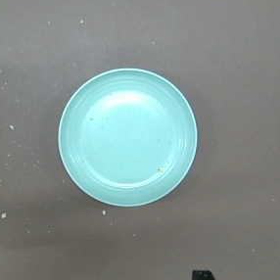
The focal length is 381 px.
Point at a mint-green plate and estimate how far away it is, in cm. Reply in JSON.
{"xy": [128, 138], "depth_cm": 56.0}
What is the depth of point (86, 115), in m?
0.556
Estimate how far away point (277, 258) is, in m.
0.579
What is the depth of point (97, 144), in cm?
56.1
